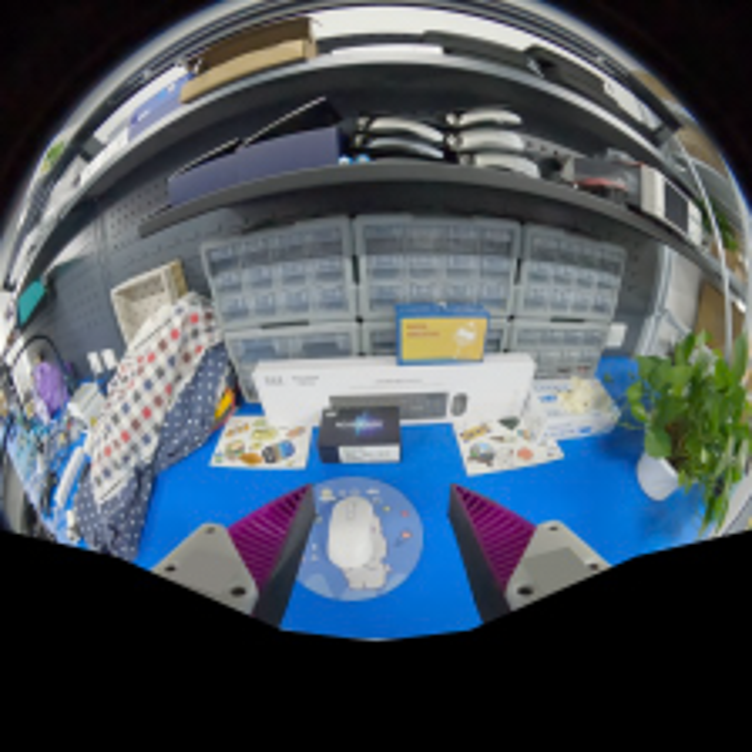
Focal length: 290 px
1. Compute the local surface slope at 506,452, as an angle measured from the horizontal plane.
~1°
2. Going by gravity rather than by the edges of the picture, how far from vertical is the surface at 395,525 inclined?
~89°
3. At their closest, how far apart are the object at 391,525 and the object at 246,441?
~6.0 cm
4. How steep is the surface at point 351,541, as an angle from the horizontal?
~8°
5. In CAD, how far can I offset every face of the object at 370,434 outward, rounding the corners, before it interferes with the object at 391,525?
~3.3 cm
